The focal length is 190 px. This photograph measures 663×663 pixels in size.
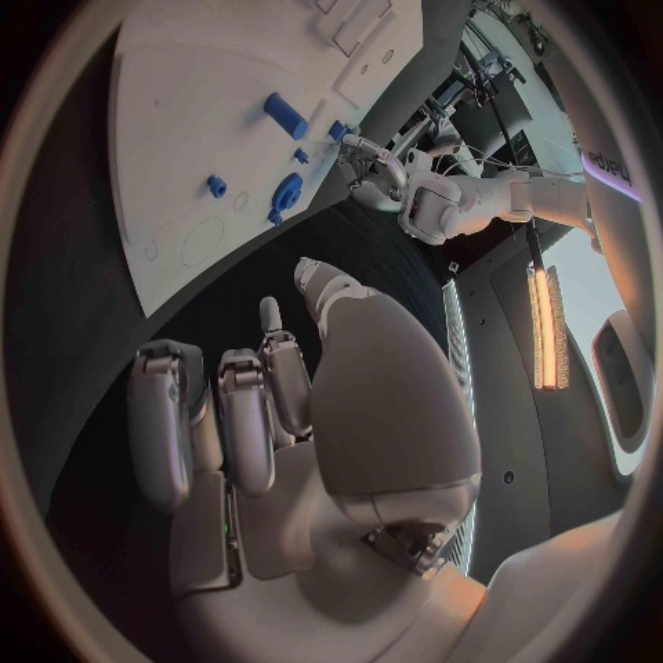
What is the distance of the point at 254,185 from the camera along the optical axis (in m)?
0.195

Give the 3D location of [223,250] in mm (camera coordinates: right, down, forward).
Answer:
(-153, -96, 245)

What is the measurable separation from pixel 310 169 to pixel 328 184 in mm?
181

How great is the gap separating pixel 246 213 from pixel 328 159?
7.49 inches

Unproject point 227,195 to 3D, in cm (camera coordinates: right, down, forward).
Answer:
(-10.6, -11.7, 16.5)

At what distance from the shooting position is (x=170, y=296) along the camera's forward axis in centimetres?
19.2

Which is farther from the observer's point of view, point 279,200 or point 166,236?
point 279,200

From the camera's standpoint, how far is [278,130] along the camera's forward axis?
0.149 metres

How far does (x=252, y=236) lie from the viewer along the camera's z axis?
0.298 metres

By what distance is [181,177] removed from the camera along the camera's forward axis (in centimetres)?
10.1

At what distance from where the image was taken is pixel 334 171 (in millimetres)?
400

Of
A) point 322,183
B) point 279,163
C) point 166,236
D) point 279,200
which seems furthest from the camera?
point 322,183

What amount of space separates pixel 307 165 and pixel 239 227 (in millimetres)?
138

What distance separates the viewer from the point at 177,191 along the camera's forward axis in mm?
106

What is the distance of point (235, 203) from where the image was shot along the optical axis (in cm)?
19.0

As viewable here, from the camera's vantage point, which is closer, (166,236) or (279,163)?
(166,236)

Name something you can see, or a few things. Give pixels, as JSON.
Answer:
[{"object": "board", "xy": [180, 97]}]

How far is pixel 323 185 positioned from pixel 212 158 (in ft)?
1.204
